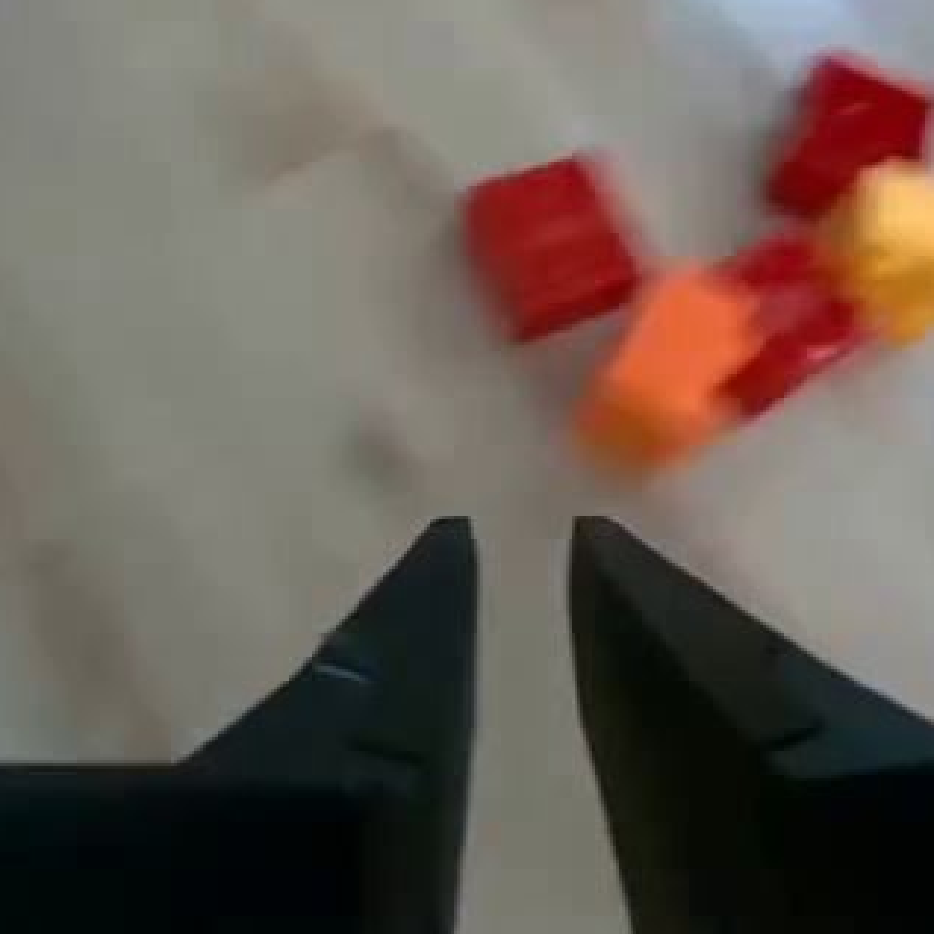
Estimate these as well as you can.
As the crow flies, the small orange block seen at [652, 411] to the yellow cube seen at [914, 234] is 7 centimetres.
The real-world length of the small orange block seen at [652, 411] comes to approximately 4 centimetres.
The distance from the camera to the small orange block seen at [652, 411] is 18 centimetres.
